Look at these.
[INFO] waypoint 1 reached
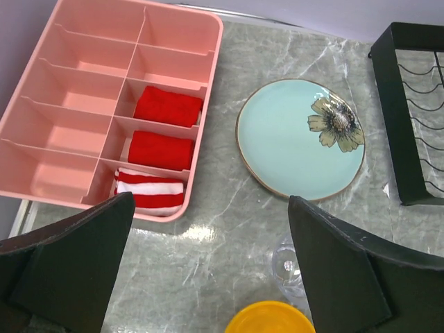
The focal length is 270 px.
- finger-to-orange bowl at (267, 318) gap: 235 millimeters
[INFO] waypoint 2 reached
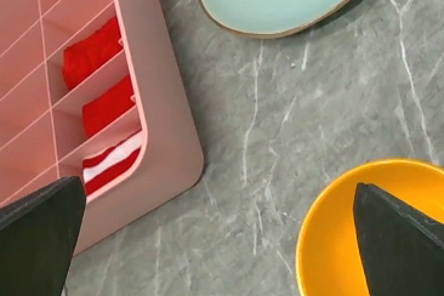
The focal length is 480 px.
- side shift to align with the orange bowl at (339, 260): right 68 millimeters
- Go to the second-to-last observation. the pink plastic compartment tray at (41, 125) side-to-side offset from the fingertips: left 247 millimeters
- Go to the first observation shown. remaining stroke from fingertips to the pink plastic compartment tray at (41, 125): 200 millimeters
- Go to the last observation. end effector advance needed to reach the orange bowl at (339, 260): 43 millimeters
